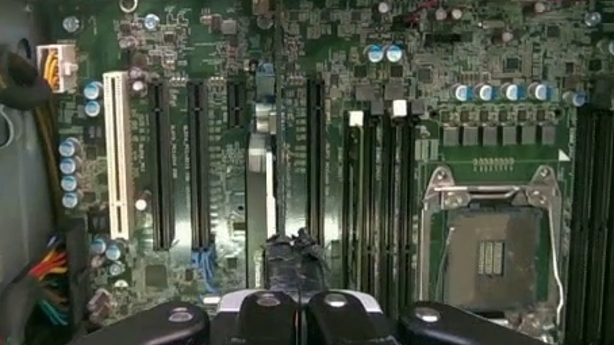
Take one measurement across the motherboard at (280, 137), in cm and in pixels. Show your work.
True size ≈ 28.0 cm
Opposite edges: (60, 133), (587, 144)
Apparent size = √((587 − 60)² + (144 − 133)²) = 527 px
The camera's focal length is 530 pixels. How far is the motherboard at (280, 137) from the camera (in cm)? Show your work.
Depth = focal length × true size / apparent size = 530 × 28.0 / 527 = 28.2 cm
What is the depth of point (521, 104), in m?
0.279
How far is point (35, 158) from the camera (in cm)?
27.0
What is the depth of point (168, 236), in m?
0.284
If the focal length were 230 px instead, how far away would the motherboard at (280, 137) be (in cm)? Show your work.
Depth = focal length × true size / apparent size = 230 × 28.0 / 527 = 12.2 cm
